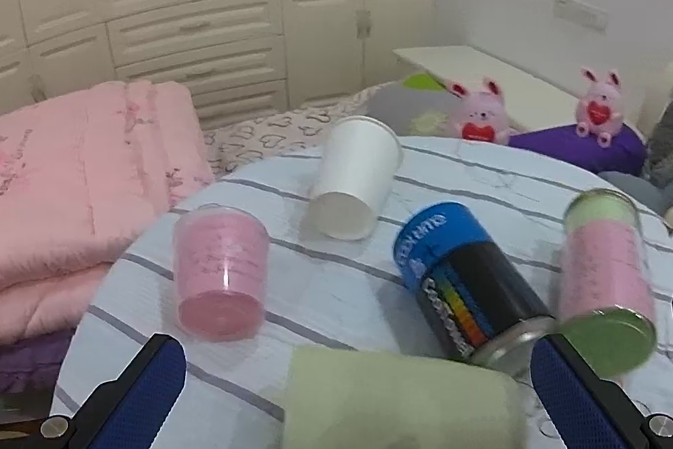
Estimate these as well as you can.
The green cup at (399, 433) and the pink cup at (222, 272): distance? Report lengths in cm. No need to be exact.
14 centimetres

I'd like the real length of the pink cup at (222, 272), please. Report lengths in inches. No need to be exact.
3 inches

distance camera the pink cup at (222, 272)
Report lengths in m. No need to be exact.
0.24 metres

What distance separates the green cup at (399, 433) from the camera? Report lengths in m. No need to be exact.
0.15 metres

